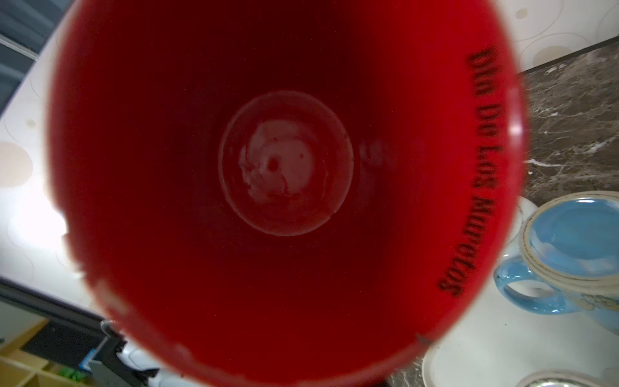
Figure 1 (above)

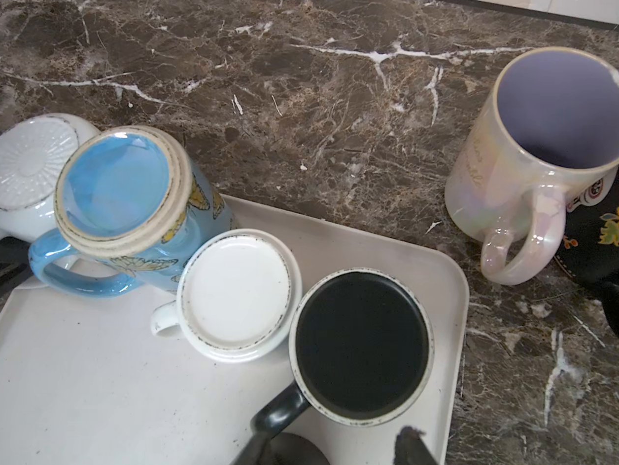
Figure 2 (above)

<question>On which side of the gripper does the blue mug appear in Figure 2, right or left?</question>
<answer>left</answer>
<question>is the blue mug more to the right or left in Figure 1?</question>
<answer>right</answer>
